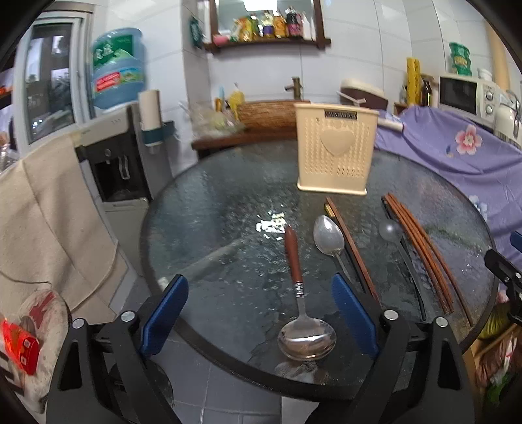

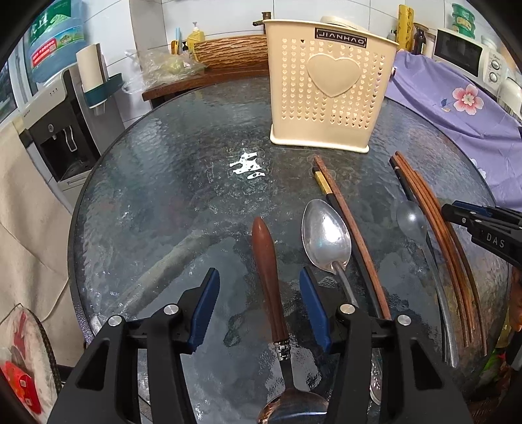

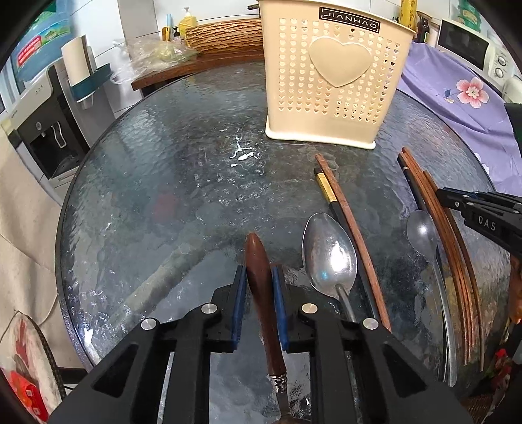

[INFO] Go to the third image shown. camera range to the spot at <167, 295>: 5 in
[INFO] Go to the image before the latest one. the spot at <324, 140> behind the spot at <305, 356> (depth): 5 in
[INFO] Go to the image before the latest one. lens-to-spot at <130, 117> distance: 27 in
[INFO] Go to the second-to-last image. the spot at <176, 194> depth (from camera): 8 in
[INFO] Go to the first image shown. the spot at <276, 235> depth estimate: 11 in
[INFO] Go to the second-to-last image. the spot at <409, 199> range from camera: 7 in
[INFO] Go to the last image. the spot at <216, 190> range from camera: 7 in
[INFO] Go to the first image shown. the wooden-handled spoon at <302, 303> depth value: 7 in
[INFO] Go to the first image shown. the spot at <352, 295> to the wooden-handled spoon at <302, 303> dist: 4 in
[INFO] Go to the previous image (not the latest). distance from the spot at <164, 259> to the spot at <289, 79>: 8 in
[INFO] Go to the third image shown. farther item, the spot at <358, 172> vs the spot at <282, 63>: the spot at <358, 172>
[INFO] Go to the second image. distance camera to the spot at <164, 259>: 6 in
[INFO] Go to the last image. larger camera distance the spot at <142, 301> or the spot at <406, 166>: the spot at <406, 166>
